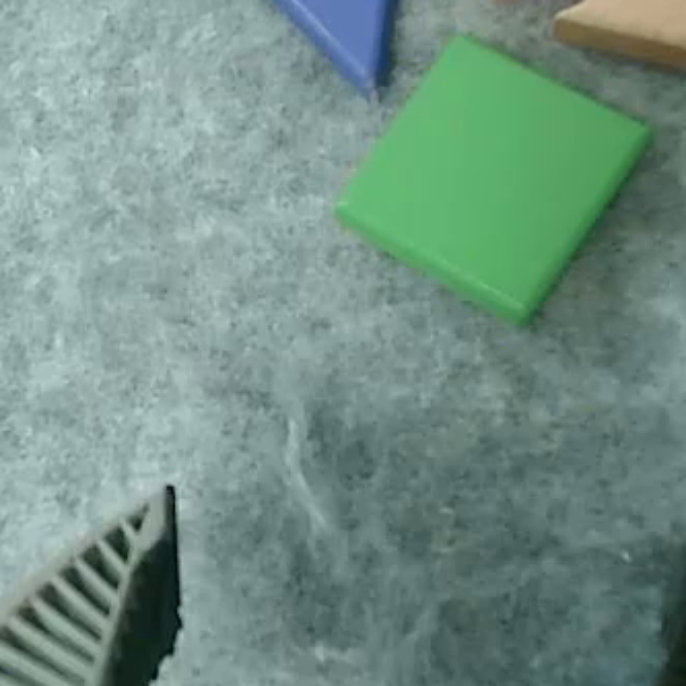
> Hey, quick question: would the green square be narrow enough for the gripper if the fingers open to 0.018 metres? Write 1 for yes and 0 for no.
0
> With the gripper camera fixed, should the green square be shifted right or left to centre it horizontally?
Left.
